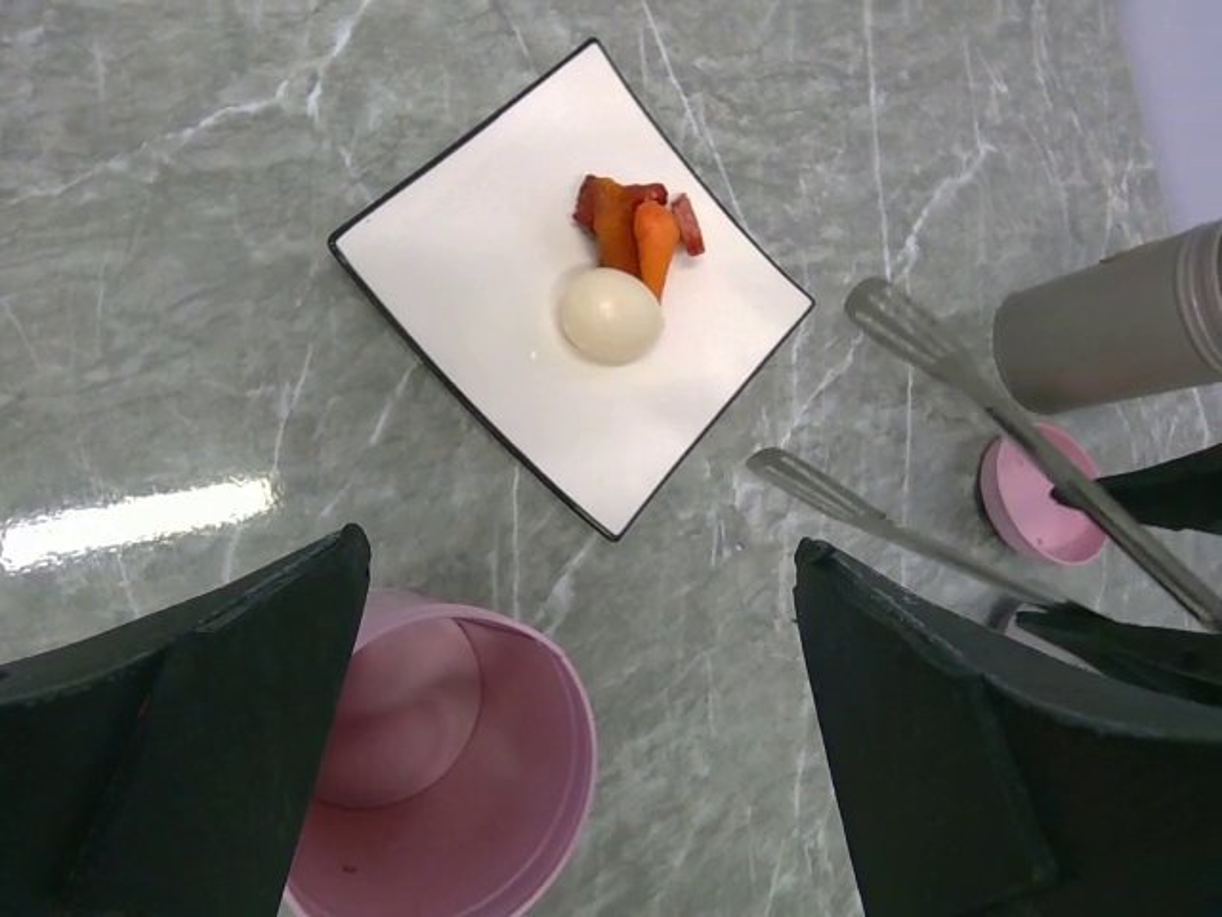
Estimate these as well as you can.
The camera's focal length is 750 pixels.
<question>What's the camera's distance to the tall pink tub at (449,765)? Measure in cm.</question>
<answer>Approximately 37.3 centimeters.</answer>
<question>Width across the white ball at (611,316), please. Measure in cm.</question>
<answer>Approximately 6.0 centimeters.</answer>
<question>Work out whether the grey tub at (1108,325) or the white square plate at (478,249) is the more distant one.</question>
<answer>That would be the grey tub.</answer>
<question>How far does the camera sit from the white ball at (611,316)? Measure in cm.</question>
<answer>Roughly 40.6 centimeters from the viewpoint.</answer>
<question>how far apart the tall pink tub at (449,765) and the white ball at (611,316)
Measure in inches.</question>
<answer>Around 9.7 inches, point to point.</answer>
